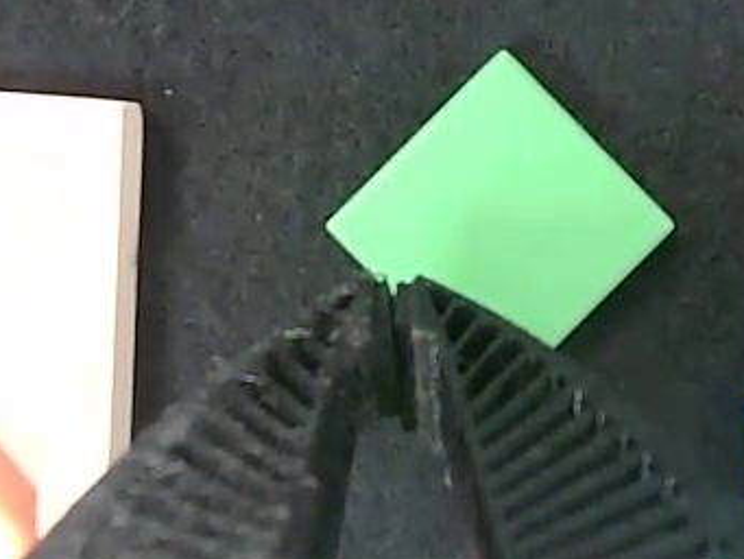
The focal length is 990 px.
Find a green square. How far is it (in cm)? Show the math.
Pixel: (505, 201)
Endpoints: (412, 135), (589, 312)
Size in pixels = √((589 − 412)² + (312 − 135)²) = 250 px
Actual size ≈ 3.5 cm
Distance = focal length × actual size / size in pixels = 990 × 3.5 / 250 = 13.9 cm
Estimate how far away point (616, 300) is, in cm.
14.8
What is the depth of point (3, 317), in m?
0.143
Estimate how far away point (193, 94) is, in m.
0.146
